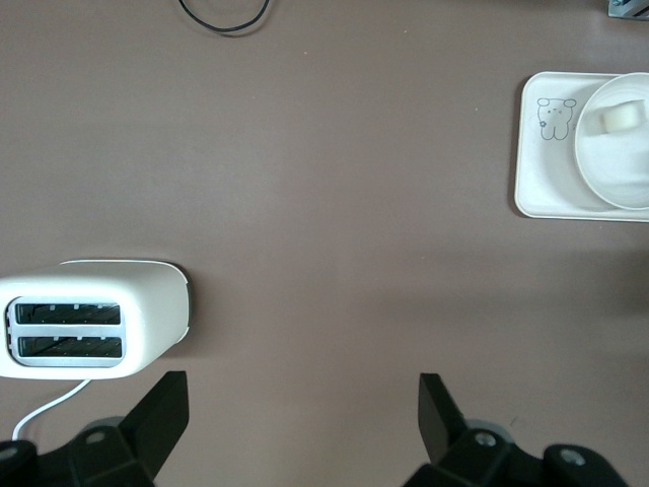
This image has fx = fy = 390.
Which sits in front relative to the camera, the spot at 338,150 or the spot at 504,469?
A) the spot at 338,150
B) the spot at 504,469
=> B
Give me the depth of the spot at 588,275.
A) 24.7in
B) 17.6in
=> A
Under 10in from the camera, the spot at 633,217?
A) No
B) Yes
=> A
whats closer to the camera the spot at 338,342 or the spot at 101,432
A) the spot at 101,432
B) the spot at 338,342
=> A
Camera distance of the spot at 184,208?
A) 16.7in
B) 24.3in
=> B
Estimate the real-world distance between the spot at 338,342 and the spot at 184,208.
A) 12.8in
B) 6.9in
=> A
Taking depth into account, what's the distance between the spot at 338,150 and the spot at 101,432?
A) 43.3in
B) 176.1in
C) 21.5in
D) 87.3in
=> C
